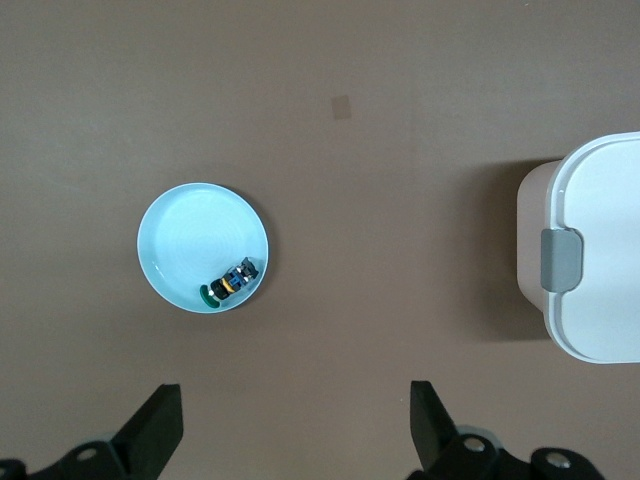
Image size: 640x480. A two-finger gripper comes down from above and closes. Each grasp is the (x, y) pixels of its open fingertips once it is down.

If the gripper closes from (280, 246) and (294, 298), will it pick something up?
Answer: No

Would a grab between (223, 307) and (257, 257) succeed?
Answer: No

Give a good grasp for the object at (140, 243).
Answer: [[216, 270], [238, 310]]

